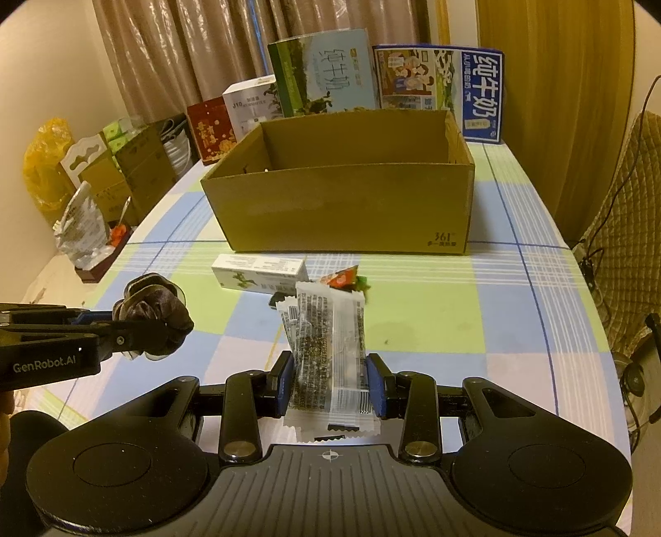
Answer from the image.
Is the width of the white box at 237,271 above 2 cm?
yes

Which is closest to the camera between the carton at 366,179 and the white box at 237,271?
the carton

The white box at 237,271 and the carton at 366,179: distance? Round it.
roughly 19 cm

